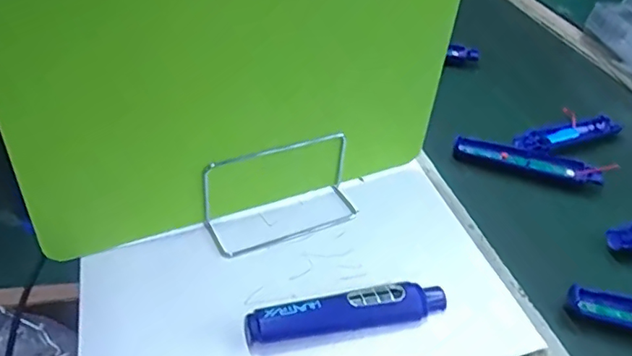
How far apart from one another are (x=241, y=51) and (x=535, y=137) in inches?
15.61

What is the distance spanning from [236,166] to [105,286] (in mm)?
153

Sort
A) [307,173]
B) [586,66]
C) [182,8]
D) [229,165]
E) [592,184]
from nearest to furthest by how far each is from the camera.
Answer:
1. [182,8]
2. [229,165]
3. [307,173]
4. [592,184]
5. [586,66]

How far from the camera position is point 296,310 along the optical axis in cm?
43.9

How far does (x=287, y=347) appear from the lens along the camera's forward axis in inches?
17.29

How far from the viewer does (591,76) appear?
3.449 feet

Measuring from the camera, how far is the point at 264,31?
52.4 cm

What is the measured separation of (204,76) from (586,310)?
0.43 m

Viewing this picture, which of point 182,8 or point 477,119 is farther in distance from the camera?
point 477,119

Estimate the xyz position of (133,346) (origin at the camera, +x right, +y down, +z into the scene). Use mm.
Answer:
(-144, 133, 431)

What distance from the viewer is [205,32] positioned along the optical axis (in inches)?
19.27

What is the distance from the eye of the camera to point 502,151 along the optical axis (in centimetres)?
66.6

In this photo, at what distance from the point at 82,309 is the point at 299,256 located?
191 millimetres

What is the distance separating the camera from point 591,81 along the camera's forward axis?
1050 millimetres

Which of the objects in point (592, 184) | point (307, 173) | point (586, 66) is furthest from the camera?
point (586, 66)

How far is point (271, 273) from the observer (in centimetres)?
49.9

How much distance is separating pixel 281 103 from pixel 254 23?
14.8cm

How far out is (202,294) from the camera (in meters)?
0.47

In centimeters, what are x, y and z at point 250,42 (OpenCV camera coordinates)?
(-6.4, -13.3, 53.5)

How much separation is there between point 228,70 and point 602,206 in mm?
493

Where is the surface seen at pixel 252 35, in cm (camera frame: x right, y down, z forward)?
(-6.1, -13.6, 52.2)

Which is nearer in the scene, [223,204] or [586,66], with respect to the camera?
[223,204]

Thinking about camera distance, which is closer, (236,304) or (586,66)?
(236,304)
